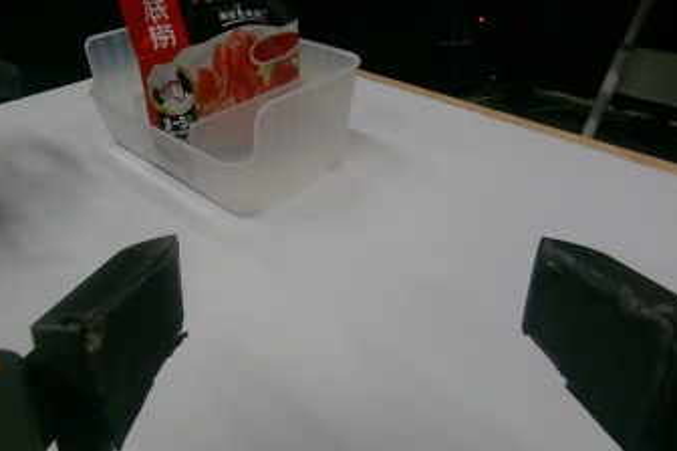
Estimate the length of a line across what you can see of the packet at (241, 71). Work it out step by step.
Physical size ≈ 13.4 cm
Opposite edges: (140, 71), (297, 71)
Size in the image = 297 - 140 = 157 px
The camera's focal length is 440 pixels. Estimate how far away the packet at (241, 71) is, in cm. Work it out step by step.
Depth = focal length * physical size / size in the image = 440 * 13.4 / 157 = 37.6 cm
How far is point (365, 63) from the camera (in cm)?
168.1
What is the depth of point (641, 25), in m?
1.317
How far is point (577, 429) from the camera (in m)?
0.212
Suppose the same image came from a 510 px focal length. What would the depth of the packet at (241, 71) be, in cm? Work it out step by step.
Depth = focal length * physical size / size in the image = 510 * 13.4 / 157 = 43.5 cm
